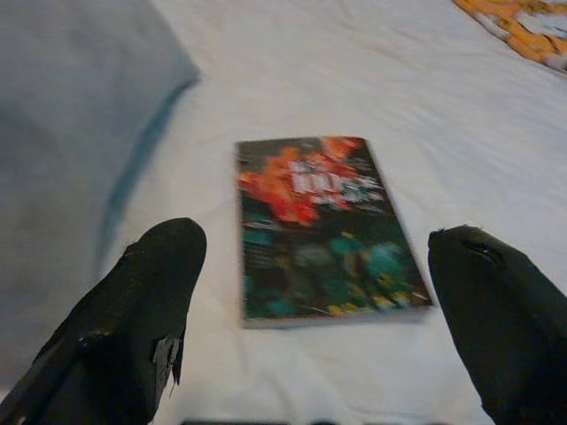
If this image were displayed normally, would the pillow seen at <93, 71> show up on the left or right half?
left
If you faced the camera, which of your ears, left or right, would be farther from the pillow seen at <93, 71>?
left
